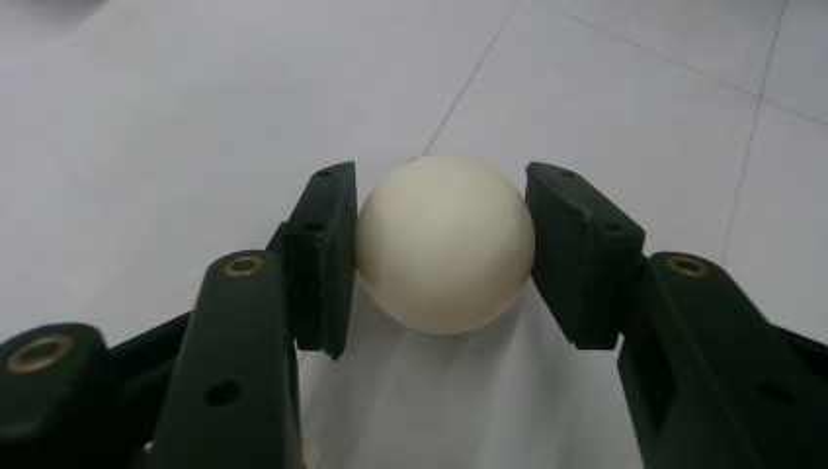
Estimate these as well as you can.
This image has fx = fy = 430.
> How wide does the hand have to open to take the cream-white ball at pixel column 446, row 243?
1.5 in.
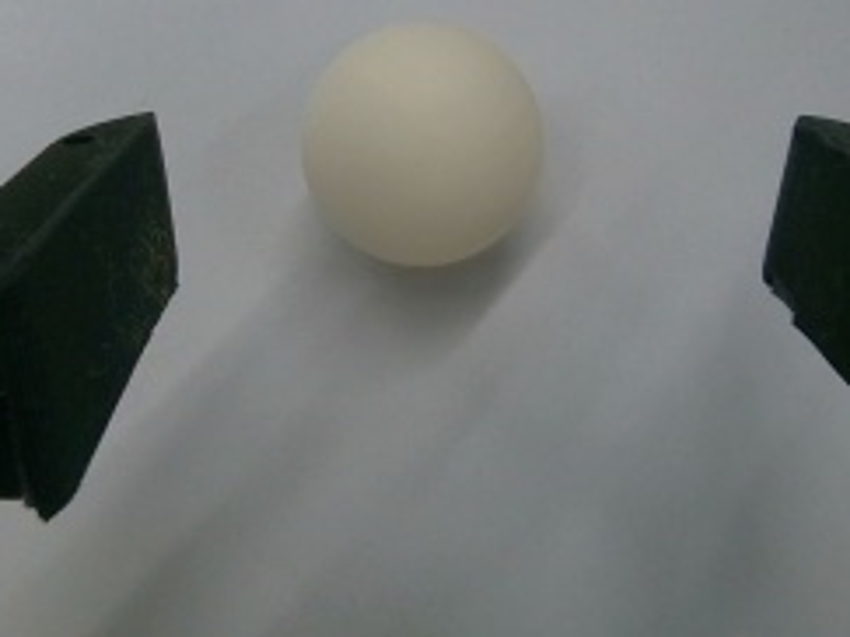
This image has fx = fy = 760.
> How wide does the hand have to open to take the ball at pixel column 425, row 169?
1.5 in.
